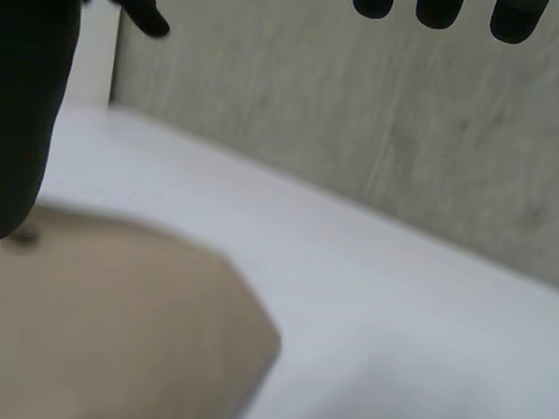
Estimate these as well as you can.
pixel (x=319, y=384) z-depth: 12.1 in
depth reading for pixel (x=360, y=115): 26.9 in
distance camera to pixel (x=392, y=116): 25.9 in
